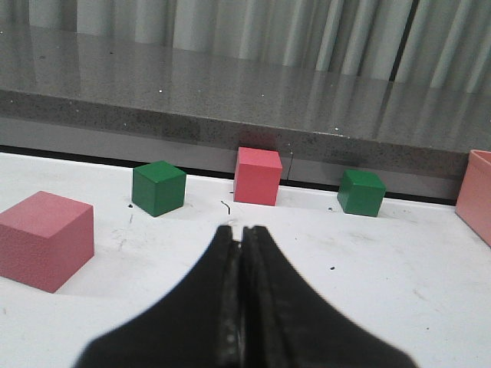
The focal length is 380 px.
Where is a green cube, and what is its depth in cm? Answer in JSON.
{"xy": [159, 183], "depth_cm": 44.6}
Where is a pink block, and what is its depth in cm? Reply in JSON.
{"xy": [47, 230], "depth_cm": 31.5}
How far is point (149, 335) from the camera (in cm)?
6.0
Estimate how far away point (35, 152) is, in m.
0.570
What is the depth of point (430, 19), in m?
1.095
